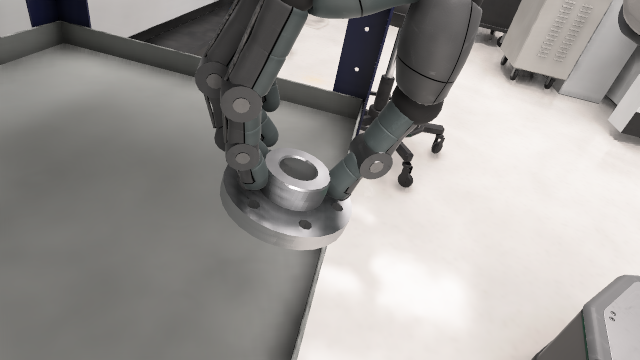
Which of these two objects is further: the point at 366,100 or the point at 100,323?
the point at 366,100

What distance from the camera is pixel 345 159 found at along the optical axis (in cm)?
22.6

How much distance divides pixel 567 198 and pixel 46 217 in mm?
1614

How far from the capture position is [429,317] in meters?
0.887

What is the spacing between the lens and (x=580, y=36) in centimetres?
229.6

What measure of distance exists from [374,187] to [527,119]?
124.3cm

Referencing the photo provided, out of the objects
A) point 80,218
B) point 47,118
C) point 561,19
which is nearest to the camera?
point 80,218

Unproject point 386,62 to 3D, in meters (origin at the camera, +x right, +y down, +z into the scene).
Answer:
(0.406, -0.718, 2.374)

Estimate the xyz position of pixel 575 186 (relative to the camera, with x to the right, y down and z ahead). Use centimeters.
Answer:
(100.9, 2.6, 153.6)

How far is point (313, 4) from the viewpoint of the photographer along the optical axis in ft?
0.501

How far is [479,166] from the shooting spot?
1.519m

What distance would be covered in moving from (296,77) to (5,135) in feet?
5.316

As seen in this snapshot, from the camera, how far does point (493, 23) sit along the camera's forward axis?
10.417ft

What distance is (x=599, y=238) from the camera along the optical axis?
4.181ft

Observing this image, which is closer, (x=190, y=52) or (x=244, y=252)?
(x=244, y=252)

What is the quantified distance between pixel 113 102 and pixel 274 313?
326 millimetres

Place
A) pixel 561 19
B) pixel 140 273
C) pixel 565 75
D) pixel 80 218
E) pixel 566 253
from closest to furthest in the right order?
pixel 140 273
pixel 80 218
pixel 566 253
pixel 561 19
pixel 565 75

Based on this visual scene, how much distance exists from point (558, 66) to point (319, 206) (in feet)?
8.945

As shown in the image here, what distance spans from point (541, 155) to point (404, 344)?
1.279 m

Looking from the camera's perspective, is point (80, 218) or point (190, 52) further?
point (190, 52)

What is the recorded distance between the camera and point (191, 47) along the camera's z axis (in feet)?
3.454

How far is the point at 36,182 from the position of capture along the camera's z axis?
31.8 cm

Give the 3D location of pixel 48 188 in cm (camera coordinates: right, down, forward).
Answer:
(-22.0, 0.7, 31.5)
